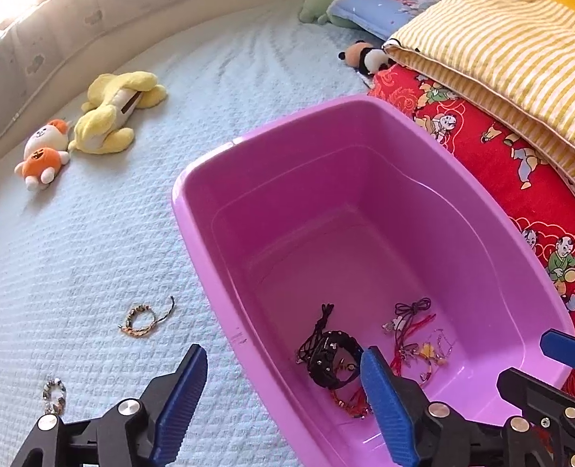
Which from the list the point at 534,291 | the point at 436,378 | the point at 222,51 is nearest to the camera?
the point at 534,291

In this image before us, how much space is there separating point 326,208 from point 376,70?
0.392 meters

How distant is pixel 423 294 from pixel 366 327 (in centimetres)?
9.5

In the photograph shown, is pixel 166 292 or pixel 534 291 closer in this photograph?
pixel 534 291

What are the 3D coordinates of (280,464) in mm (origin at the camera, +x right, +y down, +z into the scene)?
(-8, 275, 278)

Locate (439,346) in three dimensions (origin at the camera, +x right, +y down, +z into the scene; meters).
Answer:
(0.202, 0.143, 0.334)

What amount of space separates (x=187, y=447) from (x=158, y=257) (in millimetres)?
277

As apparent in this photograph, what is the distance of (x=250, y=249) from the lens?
1.302ft

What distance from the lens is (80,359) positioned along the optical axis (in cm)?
35.2

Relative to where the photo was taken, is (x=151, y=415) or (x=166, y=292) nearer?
(x=151, y=415)

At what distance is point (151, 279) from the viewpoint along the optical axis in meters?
0.408

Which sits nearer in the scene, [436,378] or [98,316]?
[436,378]

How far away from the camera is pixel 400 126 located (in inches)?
11.23

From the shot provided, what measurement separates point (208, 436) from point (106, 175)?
1.712 ft

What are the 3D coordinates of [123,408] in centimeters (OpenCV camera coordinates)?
(-5.0, 5.1, 6.8)

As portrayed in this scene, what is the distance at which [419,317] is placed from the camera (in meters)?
0.356

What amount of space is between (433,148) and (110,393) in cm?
50.9

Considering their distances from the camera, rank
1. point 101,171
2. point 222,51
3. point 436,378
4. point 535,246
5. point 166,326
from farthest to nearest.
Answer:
point 222,51 → point 101,171 → point 166,326 → point 436,378 → point 535,246

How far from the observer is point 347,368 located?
1.074 ft

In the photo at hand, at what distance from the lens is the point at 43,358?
350mm

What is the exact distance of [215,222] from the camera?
1.000 feet

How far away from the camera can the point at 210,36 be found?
786 mm

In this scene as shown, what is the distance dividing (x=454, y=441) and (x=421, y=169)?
28.2 centimetres
